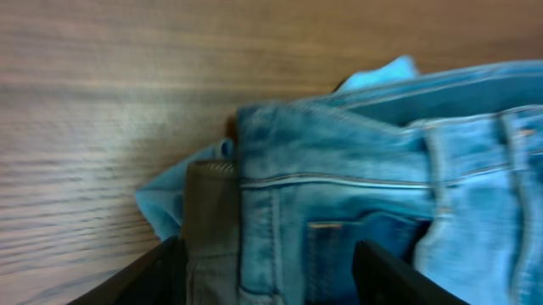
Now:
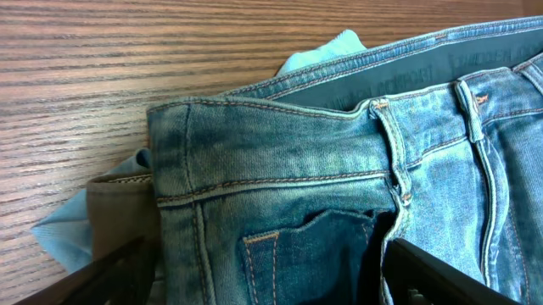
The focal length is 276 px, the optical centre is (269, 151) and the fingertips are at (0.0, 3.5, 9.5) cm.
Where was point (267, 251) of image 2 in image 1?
[327, 238]
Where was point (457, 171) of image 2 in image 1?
[495, 197]
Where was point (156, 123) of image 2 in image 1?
[247, 119]
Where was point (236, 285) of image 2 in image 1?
[298, 261]
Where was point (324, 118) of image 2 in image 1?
[380, 131]
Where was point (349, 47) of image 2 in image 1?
[405, 71]
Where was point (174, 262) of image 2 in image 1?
[250, 232]
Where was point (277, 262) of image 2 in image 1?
[334, 249]
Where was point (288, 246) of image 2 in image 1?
[344, 237]
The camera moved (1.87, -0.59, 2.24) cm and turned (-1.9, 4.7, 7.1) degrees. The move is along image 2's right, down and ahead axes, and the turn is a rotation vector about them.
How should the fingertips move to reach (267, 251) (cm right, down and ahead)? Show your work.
Match in image 1: (327, 238)
Lens distortion: small
With the camera's turn undone = (327, 238) rotated by (1.9, -4.7, -7.1) degrees = (313, 221)
Disparity in x = 313 − 267 = 46 px
Pixels from centre = 313 − 269 = 44 px
Depth = (focal length × move right − pixels from centre × move ahead) / disparity = (276 × 1.87 − 44 × 2.24) / 46 = (516.12 − 98.56) / 46 = 417.56 / 46 = 9.1 cm
Right of the camera = (x − centre x) × depth / focal length = (267 − 269) × 9.1 / 276 = -0.1 cm
Down from the camera = (y − centre y) × depth / focal length = (251 − 151) × 9.1 / 276 = 3.3 cm
Offset = (right, down, depth) − fingertips = (-0.1, 3.3, 9.1) − (0.0, 3.5, 9.5) = (-0.1, -0.2, -0.4) cm
Is that point where the fingertips would close? yes
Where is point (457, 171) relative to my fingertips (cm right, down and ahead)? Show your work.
Match in image 1: (495, 197)
Lens distortion: small
With the camera's turn undone = (495, 197) rotated by (1.9, -4.7, -7.1) degrees = (462, 160)
Disparity in y = 160 − 171 = -11 px
Pixels from centre = 160 − 151 = 9 px
Depth = (focal length × move down − pixels from centre × move ahead) / disparity = (276 × (-0.59) − 9 × 2.24) / (-11) = (-162.84 − 20.16) / (-11) = -183 / (-11) = 16.6 cm
Right of the camera ≈ 11.5 cm
Down from the camera ≈ 1.2 cm
Offset = (right, down, depth) − fingertips = (11.5, 1.2, 16.6) − (0.0, 3.5, 9.5) = (11.5, -2.3, 7.1) cm
Is that point where the fingertips would close? no
